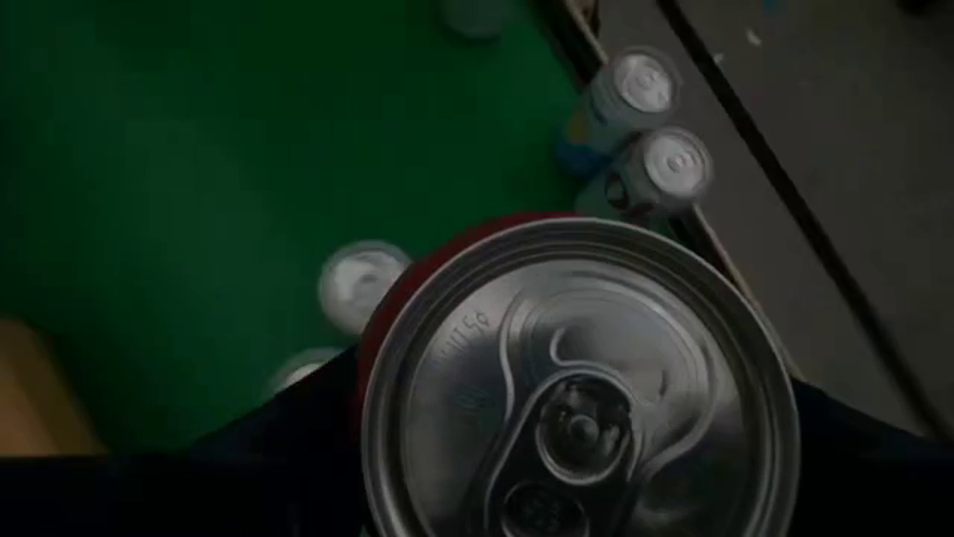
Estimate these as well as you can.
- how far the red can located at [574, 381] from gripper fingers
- 3.8 centimetres
